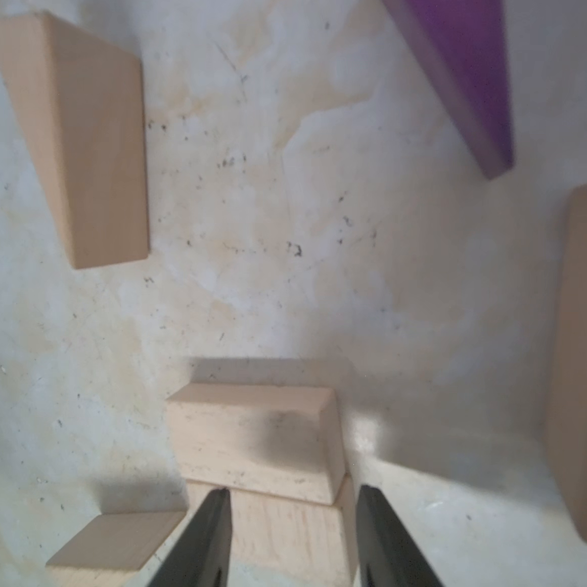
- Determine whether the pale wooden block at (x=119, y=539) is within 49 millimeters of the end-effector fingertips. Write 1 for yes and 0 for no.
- 0
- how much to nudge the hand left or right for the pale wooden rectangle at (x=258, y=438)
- Left by 1.3 centimeters
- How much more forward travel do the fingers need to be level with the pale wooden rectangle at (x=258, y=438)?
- 1.3 centimeters
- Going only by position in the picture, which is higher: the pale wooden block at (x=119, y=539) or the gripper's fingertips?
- The gripper's fingertips
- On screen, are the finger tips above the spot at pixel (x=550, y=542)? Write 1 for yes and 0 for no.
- 1
